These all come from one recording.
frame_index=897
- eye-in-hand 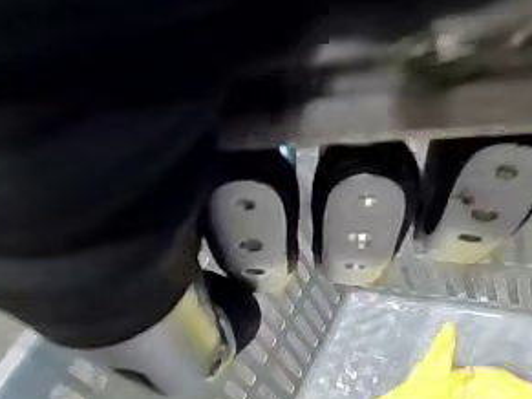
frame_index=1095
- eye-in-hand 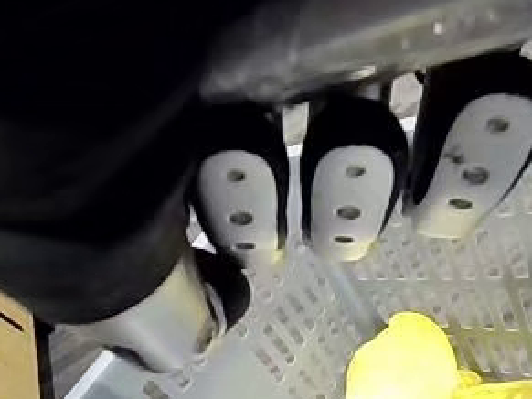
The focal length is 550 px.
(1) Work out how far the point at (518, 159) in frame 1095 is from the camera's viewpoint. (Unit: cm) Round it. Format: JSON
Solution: {"value_cm": 9}
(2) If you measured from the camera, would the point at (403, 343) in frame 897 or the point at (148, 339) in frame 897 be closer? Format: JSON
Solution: {"value": "point at (148, 339) in frame 897"}
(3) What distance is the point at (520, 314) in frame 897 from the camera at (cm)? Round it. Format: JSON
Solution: {"value_cm": 31}
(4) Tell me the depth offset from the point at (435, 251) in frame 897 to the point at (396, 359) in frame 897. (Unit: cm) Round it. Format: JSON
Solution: {"value_cm": 22}
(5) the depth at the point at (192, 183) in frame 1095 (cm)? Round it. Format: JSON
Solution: {"value_cm": 8}
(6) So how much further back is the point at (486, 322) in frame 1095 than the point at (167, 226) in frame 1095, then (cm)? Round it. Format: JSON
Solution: {"value_cm": 21}
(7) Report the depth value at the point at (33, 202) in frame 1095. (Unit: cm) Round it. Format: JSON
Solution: {"value_cm": 6}
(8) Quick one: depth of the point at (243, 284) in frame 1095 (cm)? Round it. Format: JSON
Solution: {"value_cm": 11}
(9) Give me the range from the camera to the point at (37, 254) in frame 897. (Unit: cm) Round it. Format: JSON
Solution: {"value_cm": 6}
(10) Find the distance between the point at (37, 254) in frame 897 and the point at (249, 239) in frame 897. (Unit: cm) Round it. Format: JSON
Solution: {"value_cm": 4}
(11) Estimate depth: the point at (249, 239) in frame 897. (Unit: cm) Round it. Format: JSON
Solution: {"value_cm": 10}
